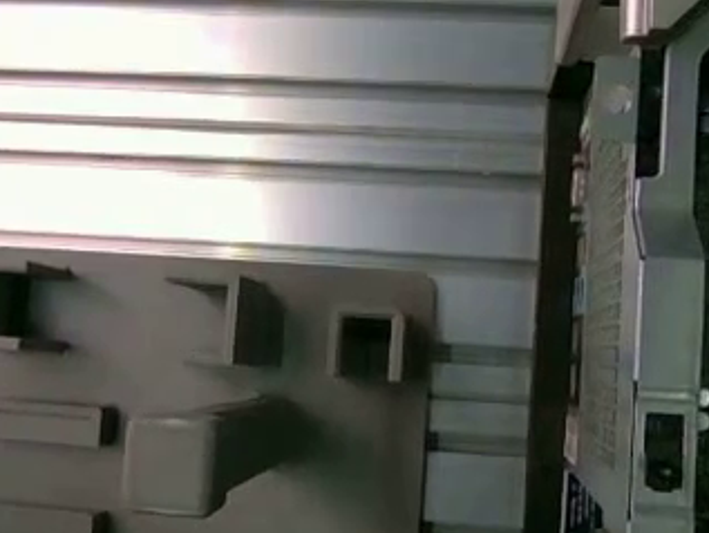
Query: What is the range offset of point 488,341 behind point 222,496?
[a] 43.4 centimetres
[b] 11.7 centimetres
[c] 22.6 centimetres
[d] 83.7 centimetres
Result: b
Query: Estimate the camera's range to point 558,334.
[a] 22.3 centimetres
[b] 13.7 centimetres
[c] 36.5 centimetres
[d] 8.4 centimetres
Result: c
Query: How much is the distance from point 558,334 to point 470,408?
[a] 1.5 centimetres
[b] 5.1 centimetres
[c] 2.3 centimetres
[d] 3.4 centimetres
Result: b
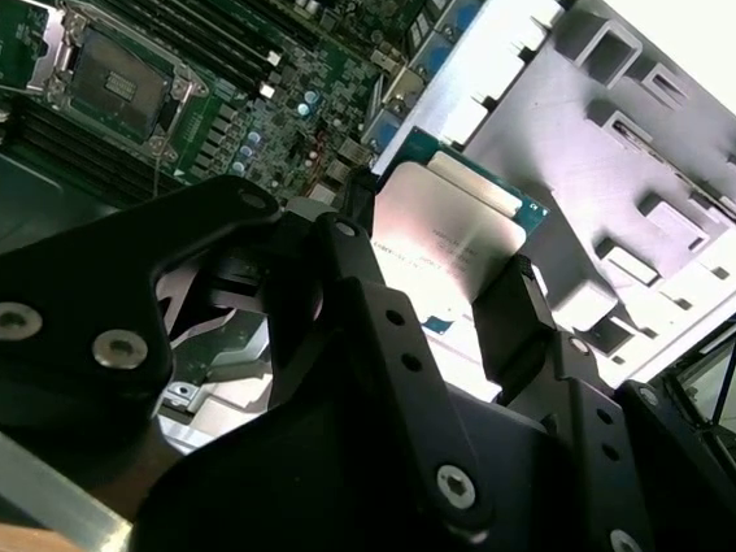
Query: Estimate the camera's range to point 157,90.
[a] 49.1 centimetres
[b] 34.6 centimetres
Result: b
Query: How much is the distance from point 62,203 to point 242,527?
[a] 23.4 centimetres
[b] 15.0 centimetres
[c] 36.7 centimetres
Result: c
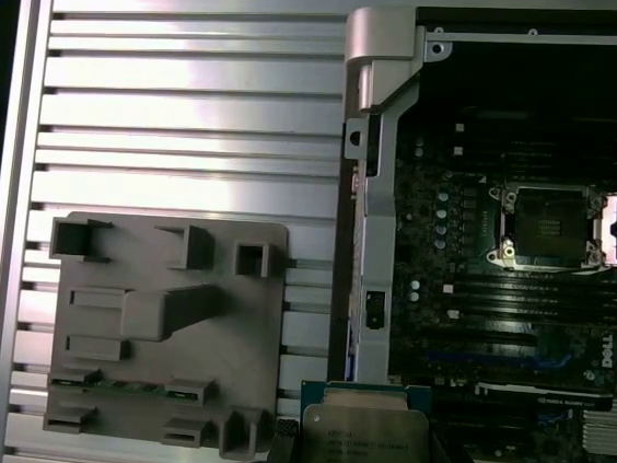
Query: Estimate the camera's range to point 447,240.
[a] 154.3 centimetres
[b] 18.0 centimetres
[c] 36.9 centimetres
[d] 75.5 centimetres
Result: c
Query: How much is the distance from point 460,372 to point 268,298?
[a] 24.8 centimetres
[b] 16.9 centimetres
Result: b
